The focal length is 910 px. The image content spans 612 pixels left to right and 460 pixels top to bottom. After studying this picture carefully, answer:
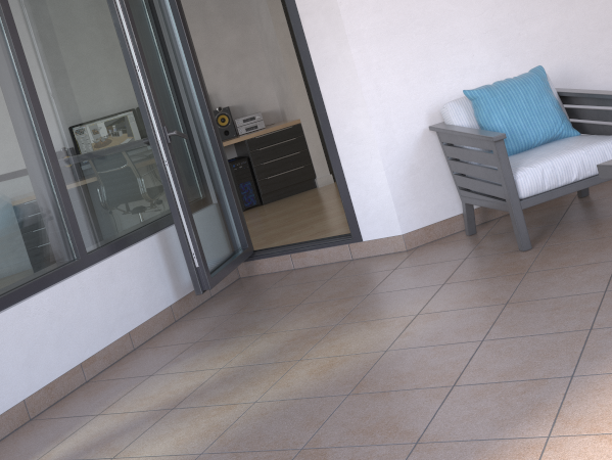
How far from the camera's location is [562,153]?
4574mm

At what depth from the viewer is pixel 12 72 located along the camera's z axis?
4.39 m

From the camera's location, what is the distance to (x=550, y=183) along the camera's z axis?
14.9 ft

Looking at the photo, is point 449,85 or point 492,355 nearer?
point 492,355

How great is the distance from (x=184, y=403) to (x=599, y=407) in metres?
1.71

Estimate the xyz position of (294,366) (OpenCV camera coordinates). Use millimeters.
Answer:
(-48, 563, 3806)

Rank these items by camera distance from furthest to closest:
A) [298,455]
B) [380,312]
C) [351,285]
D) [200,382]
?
[351,285] → [380,312] → [200,382] → [298,455]

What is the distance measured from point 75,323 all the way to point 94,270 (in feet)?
1.02

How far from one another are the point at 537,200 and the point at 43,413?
256 cm

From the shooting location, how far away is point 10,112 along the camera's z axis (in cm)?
434

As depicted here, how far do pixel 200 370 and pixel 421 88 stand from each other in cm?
212

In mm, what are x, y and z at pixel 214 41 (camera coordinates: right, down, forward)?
(-992, -2032, 9636)

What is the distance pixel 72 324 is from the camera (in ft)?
14.5

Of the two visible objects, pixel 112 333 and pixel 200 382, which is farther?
pixel 112 333

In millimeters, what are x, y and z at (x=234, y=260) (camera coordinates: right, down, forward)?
(-424, 177, 5375)

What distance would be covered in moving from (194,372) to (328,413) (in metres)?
1.06

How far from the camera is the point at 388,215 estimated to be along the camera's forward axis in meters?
5.21

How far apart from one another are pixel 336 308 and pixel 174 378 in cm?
88

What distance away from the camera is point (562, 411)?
274 cm

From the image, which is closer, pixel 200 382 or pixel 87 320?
pixel 200 382

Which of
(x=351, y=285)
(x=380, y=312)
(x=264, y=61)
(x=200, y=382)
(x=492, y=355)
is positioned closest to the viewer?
(x=492, y=355)

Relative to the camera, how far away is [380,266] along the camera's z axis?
16.6 ft

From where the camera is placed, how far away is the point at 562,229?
15.6 feet
